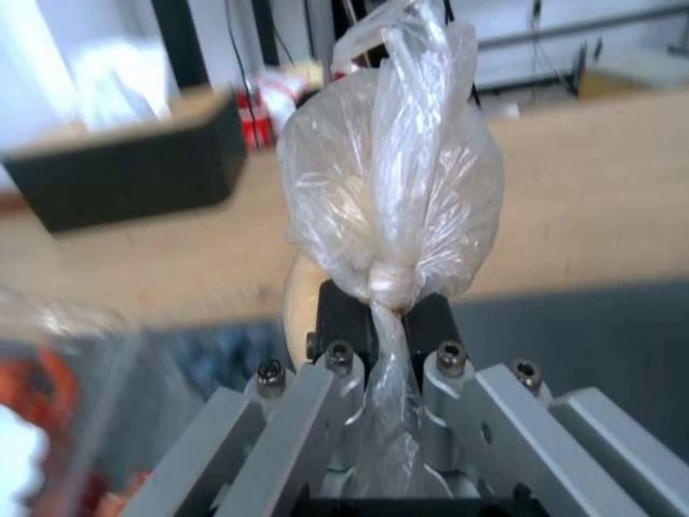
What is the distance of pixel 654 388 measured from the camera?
0.639 feet

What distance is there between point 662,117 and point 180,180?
0.535 metres

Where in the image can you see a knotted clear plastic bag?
(390,194)

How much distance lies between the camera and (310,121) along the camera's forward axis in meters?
0.127

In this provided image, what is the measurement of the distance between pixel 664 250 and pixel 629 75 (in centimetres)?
141.4

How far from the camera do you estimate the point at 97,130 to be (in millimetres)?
393

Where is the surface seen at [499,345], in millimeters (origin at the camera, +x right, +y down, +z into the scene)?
(102, 43, 229)

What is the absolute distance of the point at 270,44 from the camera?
1049 millimetres

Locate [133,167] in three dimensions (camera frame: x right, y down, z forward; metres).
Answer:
(-0.228, -0.073, 0.375)

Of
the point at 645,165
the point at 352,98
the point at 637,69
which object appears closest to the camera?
the point at 352,98

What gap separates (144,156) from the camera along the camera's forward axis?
1.210 ft

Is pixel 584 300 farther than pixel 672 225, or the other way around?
pixel 672 225

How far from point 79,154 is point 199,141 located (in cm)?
12.8

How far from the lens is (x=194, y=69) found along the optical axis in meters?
0.586

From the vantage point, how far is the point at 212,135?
1.224 ft

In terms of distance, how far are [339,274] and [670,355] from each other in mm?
218

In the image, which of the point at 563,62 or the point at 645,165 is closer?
the point at 645,165

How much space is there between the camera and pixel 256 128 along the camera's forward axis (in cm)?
79.6
